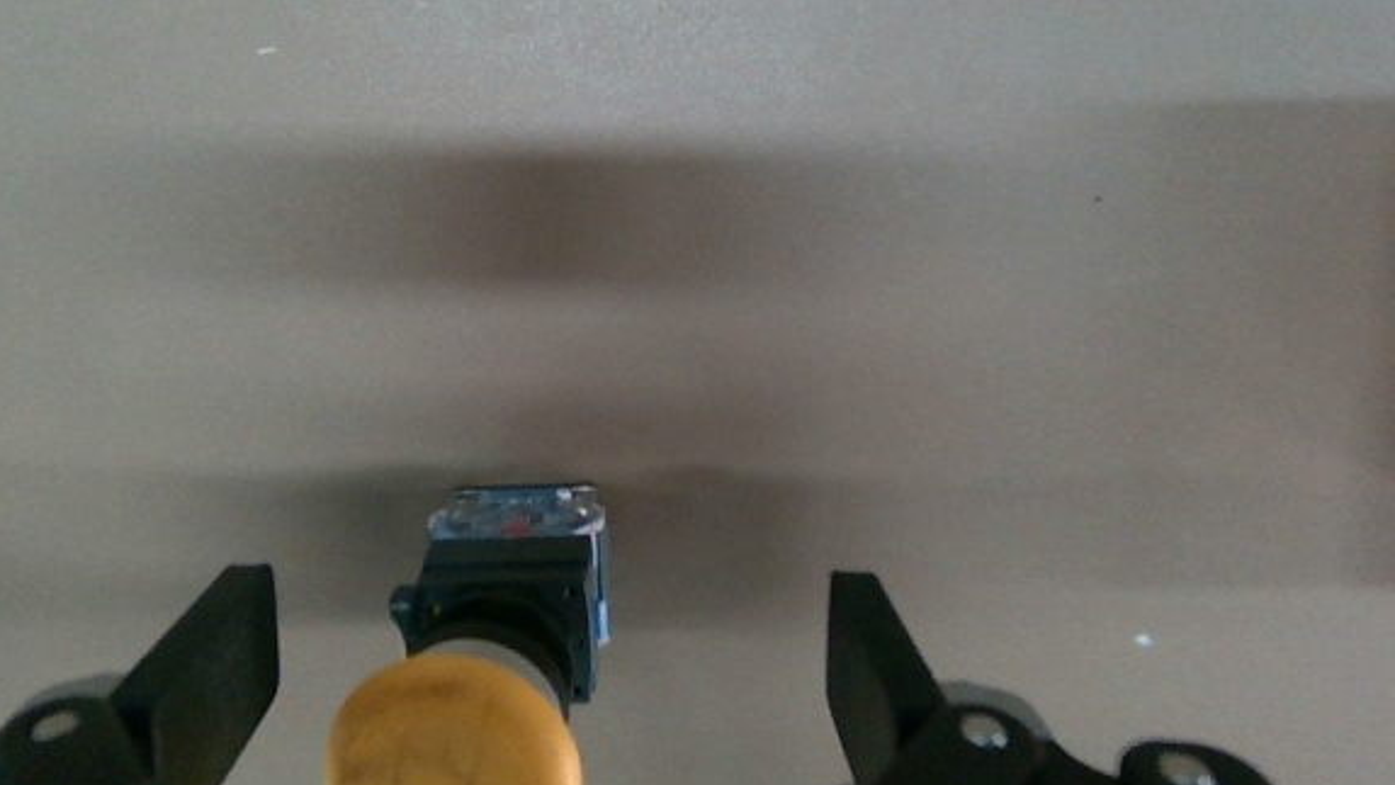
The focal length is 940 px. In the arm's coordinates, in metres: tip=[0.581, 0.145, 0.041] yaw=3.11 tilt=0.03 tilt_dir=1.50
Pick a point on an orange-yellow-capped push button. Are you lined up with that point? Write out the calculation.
Orange-yellow-capped push button: pixel (448, 747)
Where the gripper would land: (564, 570)
Error right in the picture ≈ -0.015 m
Error up in the picture ≈ -0.007 m
Picture right, in the arm's axes = (cos(yaw), sin(yaw)) = (cos(3.11), sin(3.11)) = (-1.000, 0.032)
Picture up, in the arm's axes = (-sin(yaw), cos(yaw)) = (-0.032, -1.000)
Move = error right · picture right + error up · picture up = -0.015 · (-1.000, 0.032) + (-0.007) · (-0.032, -1.000) = (0.015, 0.007) m
New position = tip + move = (0.581, 0.145) + (0.015, 0.007) = (0.596, 0.152) m
Length of the move = √(0.015² + 0.007²) = 0.017 m
Lined up (within 0.02 m)? 0.017 < 0.02, so yes
